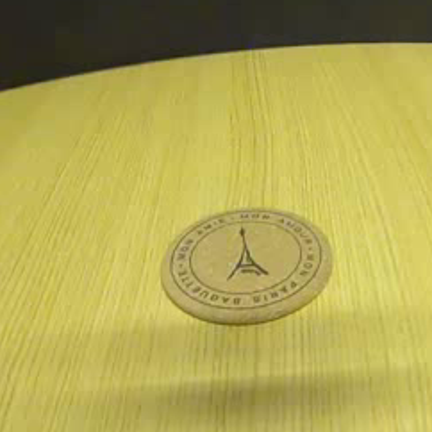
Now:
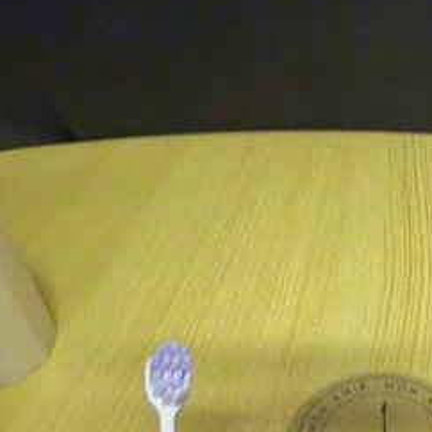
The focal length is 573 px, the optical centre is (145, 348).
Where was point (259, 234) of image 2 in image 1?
[118, 140]
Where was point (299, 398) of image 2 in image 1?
[167, 240]
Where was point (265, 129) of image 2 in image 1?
[116, 65]
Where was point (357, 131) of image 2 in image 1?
[200, 56]
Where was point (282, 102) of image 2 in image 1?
[128, 38]
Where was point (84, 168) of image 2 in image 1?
out of view
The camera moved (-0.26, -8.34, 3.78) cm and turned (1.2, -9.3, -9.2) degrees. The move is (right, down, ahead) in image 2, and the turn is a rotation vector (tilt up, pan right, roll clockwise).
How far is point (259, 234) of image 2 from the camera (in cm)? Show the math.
In image 1: (118, 140)
Lens distortion: too large to triangulate
Estimated depth ≈ 39.2 cm
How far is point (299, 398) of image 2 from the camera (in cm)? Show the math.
In image 1: (167, 240)
Lens distortion: too large to triangulate
Estimated depth ≈ 28.1 cm
